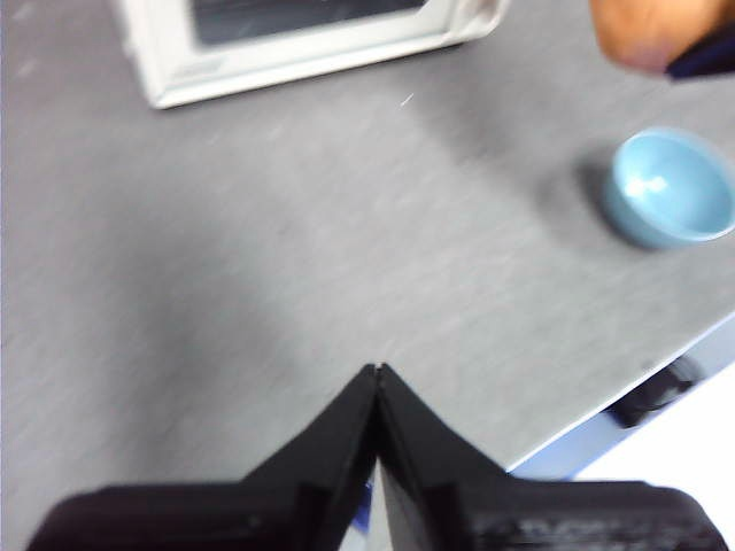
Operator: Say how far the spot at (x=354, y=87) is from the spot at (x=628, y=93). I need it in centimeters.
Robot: approx. 31.9 centimeters
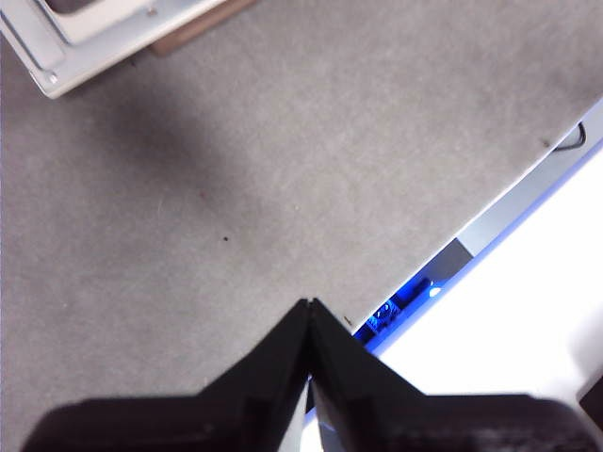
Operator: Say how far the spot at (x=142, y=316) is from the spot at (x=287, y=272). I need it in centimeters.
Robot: approx. 10.5 centimeters
